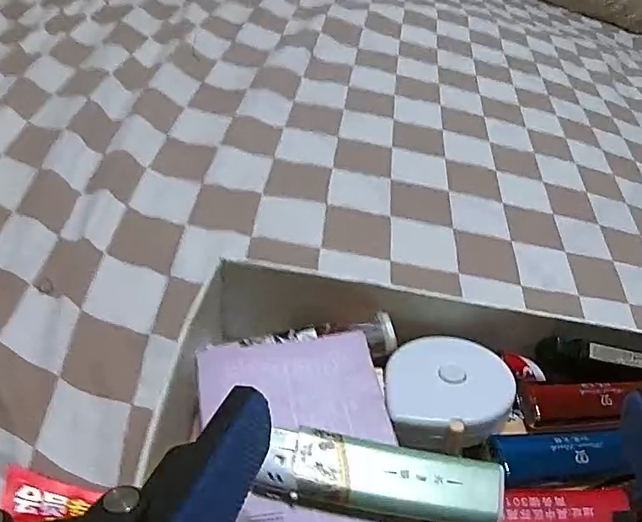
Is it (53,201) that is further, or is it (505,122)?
(505,122)

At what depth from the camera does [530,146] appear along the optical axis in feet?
1.317

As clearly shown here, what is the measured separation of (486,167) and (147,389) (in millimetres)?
283

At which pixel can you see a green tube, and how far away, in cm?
(396,476), 15.1 cm

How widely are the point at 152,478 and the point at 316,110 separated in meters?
0.341

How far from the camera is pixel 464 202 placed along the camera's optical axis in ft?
1.106

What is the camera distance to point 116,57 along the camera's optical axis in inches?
15.51

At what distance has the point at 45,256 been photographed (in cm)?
25.8

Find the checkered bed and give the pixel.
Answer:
(361, 81)

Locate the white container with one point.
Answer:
[227, 291]

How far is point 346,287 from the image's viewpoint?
0.215 metres

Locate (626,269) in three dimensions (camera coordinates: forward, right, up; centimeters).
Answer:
(31.5, 21.1, -0.6)

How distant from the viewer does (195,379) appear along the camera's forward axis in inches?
7.24

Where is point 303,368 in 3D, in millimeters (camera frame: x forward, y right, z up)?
(183, -7, -38)

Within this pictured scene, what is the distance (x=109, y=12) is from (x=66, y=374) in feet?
1.254

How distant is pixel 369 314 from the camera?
0.218 m

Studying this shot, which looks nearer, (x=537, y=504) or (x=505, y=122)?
(x=537, y=504)

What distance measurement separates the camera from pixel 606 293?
297mm

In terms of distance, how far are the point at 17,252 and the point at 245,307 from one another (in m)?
0.147

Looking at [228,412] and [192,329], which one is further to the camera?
[192,329]
